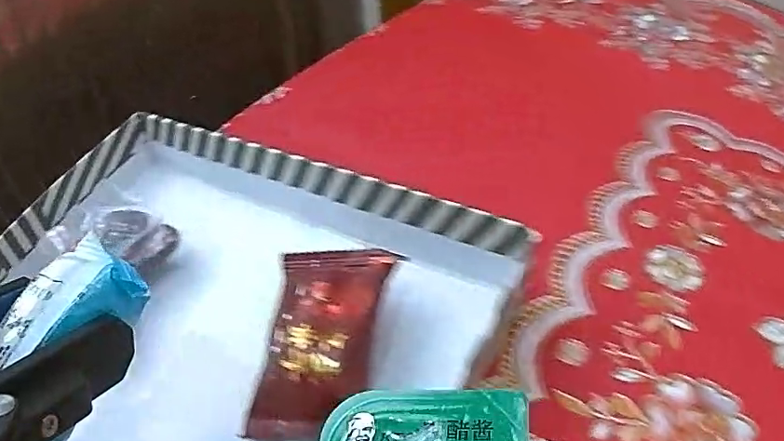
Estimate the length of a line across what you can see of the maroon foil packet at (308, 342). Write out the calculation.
True size ~ 3.6 cm
Opposite edges: (270, 333), (368, 356)
Size in pixels = sqrt((368 - 270)**2 + (356 - 333)**2) = 101 px
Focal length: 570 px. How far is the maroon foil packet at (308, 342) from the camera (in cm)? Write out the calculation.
Distance from the camera = focal length * true size / size in pixels = 570 * 3.6 / 101 = 20.3 cm
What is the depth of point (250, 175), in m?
0.26
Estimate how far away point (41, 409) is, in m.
0.10
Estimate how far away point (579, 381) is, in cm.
21.0
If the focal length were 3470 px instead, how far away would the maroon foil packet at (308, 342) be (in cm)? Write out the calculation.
Distance from the camera = focal length * true size / size in pixels = 3470 * 3.6 / 101 = 123.7 cm
